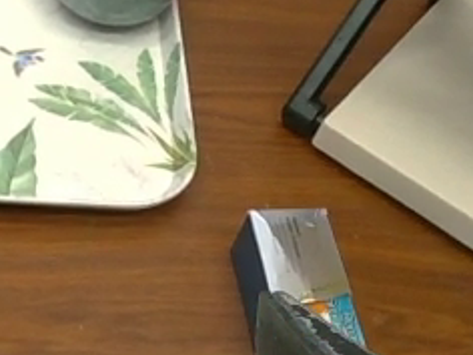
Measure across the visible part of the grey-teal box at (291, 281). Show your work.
Real span ~ 5.8 cm
Opposite edges: (241, 296), (343, 266)
Apparent span = sqrt((343 - 241)**2 + (296 - 266)**2) = 106 px
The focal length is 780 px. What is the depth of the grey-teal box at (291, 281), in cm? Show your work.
Depth = focal length * real span / apparent span = 780 * 5.8 / 106 = 42.7 cm
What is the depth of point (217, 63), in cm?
57.1
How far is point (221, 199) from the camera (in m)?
0.491
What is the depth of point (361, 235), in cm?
48.9
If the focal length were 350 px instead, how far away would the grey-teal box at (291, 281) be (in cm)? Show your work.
Depth = focal length * real span / apparent span = 350 * 5.8 / 106 = 19.2 cm
